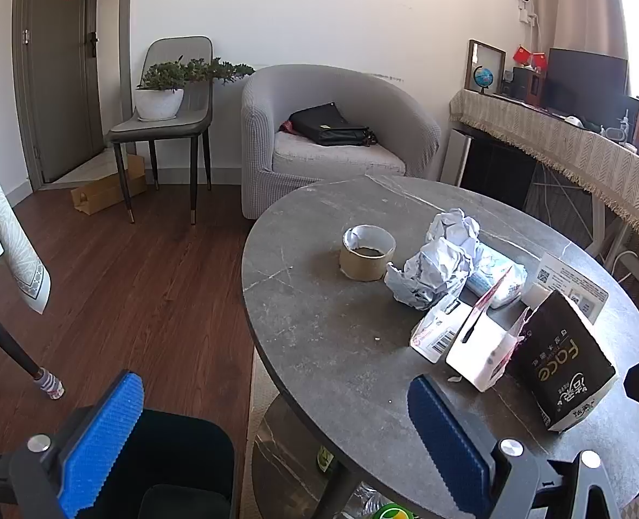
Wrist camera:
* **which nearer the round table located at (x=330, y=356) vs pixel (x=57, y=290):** the round table located at (x=330, y=356)
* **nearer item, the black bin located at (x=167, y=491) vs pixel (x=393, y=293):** pixel (x=393, y=293)
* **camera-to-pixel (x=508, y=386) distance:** 17.7 cm
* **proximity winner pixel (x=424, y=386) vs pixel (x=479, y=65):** pixel (x=424, y=386)
